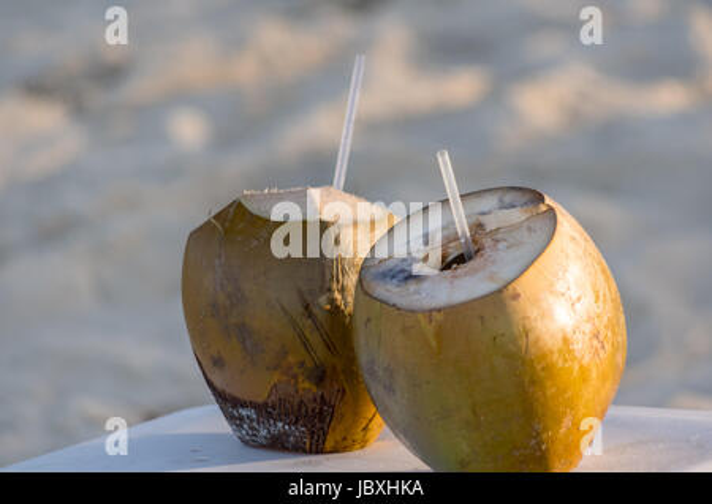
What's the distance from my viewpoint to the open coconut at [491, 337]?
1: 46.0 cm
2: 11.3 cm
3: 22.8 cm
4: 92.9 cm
4

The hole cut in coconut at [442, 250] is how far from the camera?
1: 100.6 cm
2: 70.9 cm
1

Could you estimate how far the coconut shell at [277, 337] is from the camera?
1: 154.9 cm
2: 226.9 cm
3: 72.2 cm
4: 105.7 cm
4

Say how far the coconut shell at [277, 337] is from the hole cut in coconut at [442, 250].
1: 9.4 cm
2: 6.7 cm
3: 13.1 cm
3

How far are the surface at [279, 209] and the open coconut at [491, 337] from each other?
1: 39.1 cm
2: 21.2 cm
2

